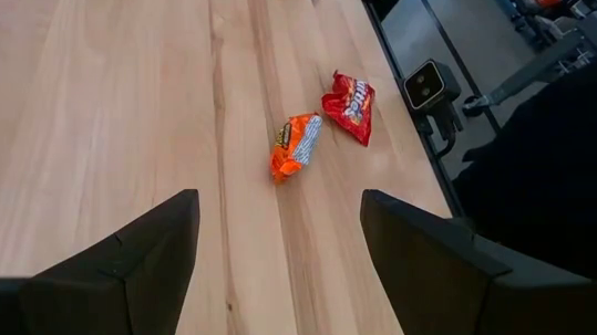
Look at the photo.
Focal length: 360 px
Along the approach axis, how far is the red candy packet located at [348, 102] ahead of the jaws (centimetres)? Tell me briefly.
25.6 cm forward.
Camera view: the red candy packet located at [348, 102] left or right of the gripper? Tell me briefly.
Looks like right.
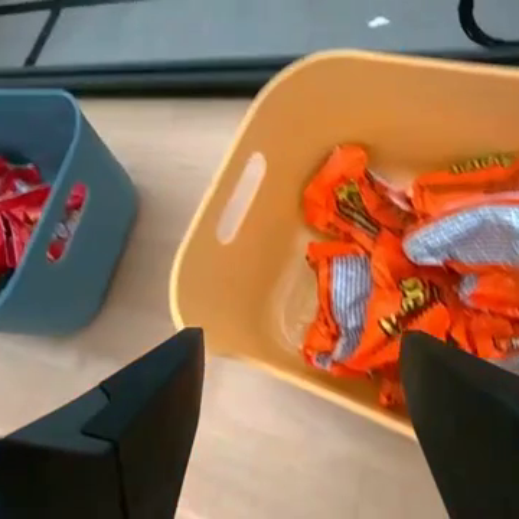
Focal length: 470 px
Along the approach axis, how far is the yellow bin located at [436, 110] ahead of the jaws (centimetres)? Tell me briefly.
11.9 cm forward.
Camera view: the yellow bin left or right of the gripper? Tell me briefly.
Looks like right.
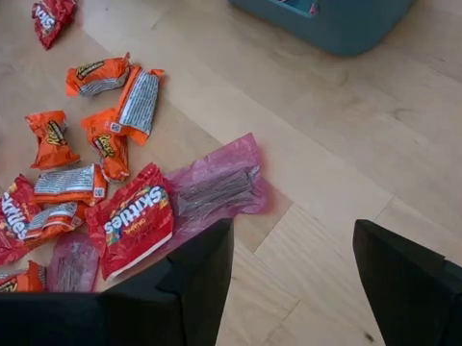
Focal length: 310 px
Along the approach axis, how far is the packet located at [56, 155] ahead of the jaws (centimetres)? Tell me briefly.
18.4 cm forward.
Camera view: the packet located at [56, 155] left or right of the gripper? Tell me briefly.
Looks like left.
